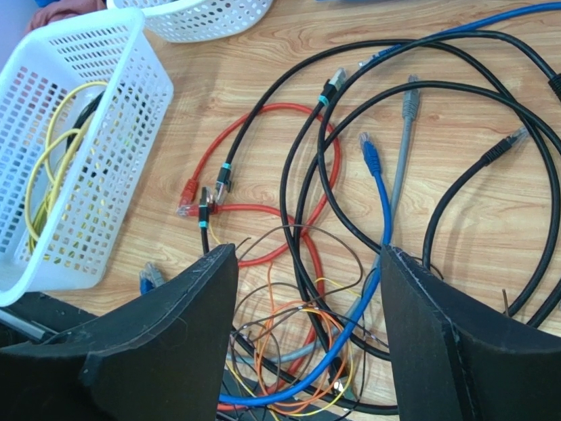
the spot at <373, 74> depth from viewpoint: 43 centimetres
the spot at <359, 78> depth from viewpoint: 44 centimetres
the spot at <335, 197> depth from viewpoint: 40 centimetres
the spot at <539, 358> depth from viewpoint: 4 centimetres
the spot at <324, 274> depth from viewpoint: 38 centimetres
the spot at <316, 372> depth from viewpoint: 32 centimetres
